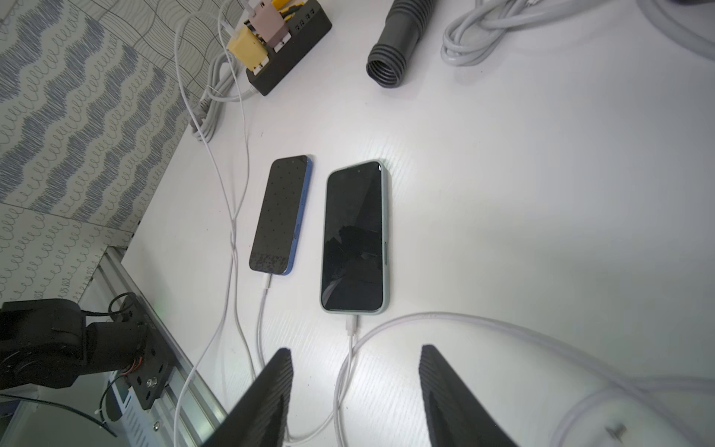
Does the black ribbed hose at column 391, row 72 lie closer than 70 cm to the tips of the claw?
yes
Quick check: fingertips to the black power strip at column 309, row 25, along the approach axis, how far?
41.0 cm
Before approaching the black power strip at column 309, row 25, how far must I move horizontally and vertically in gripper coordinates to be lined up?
7.4 cm to the left and 16.5 cm up
